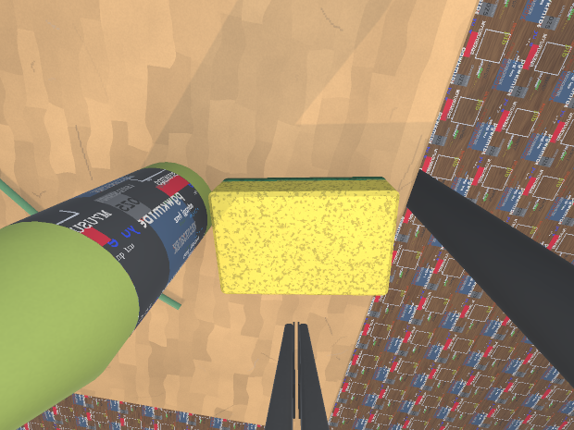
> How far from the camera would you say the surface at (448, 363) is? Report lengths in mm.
1258 millimetres.
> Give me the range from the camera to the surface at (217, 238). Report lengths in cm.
14 centimetres.
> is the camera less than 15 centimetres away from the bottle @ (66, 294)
Yes.
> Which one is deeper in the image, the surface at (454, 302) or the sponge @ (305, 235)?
The surface at (454, 302).
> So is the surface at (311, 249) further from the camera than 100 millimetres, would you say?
Yes.
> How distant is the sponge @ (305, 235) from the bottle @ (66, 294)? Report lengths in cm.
9 centimetres.
